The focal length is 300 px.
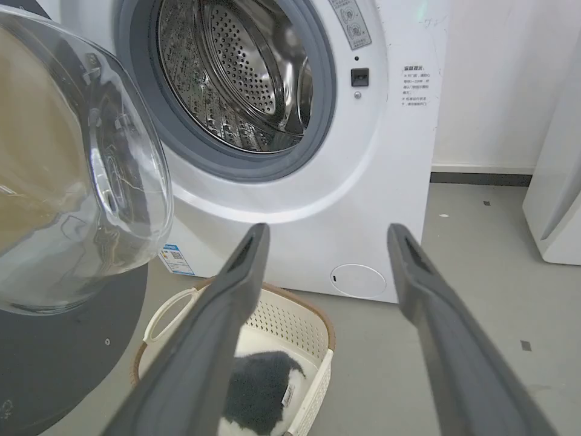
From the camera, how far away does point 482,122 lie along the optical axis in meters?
0.80

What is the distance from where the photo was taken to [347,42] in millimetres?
351

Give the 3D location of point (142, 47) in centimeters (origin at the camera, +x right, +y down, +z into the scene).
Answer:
(-23.0, -26.6, 48.2)

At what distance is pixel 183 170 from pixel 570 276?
86.5 cm

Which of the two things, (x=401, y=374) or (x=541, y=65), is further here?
(x=541, y=65)

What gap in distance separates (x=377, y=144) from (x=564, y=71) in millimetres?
677

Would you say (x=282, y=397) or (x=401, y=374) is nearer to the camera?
(x=282, y=397)

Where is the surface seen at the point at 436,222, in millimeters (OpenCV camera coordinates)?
(423, 13, 829)

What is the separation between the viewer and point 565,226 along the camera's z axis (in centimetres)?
55.6

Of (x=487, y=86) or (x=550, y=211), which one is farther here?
(x=487, y=86)

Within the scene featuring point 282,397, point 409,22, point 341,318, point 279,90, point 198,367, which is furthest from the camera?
point 279,90

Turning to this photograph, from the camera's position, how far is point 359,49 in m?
0.35

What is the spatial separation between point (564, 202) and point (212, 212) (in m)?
0.73

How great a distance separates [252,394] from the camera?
1.453ft

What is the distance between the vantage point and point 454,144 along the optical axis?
34.21 inches

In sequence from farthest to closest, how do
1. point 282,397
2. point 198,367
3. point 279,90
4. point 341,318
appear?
1. point 279,90
2. point 341,318
3. point 282,397
4. point 198,367

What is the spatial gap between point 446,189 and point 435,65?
717 mm

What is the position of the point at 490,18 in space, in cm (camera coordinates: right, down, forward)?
(48.1, -48.4, 65.7)

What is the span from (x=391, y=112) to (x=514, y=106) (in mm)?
643

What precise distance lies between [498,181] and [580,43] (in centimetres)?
46.3

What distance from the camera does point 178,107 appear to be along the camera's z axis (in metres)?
0.58

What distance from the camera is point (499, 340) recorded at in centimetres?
54.5

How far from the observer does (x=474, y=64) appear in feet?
2.38
